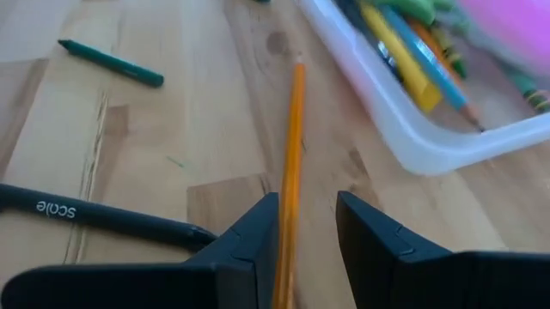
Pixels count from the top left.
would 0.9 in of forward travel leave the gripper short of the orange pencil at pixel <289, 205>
No.

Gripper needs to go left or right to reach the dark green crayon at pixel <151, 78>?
Left.

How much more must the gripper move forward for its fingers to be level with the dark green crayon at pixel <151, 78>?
Approximately 0.079 m.

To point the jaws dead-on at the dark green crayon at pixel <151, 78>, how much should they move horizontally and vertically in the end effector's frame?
Left 0.090 m and up 0.040 m.

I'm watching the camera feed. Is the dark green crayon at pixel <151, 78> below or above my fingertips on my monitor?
Above.

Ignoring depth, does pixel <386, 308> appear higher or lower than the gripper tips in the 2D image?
Lower.

